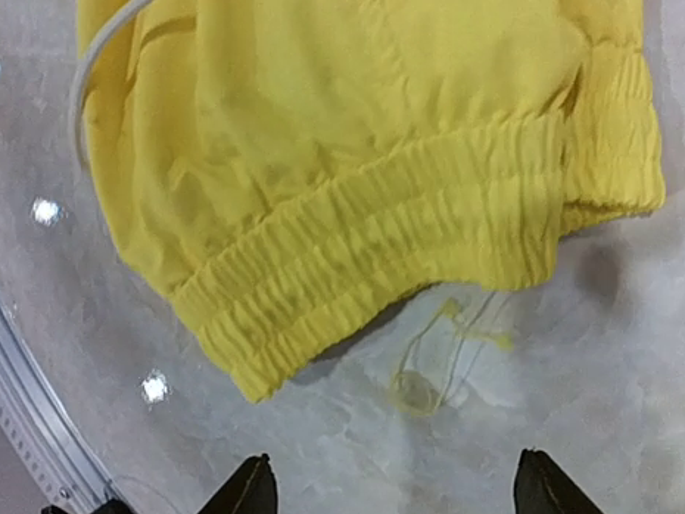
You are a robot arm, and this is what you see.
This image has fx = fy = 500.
ok so pixel 267,92 and pixel 404,318, which one is further away from the camera in this shot My answer is pixel 404,318.
What's the camera's distance to the gathered elastic waistband at 388,224? Estimated at 14.9 centimeters.
Distance between the gathered elastic waistband at 388,224 and pixel 234,268 please About 5.1 centimeters, straight-line.
I'd like the distance from the camera to pixel 234,268. About 16.0 centimeters from the camera.
Find the real distance, not the image one, between pixel 267,92 and pixel 120,396. Somewhere around 21.9 centimeters.
Depth of pixel 120,396 minus depth of pixel 217,352? My estimate is 10.4 centimeters.
please estimate depth for pixel 239,209 15.6 centimeters, roughly.
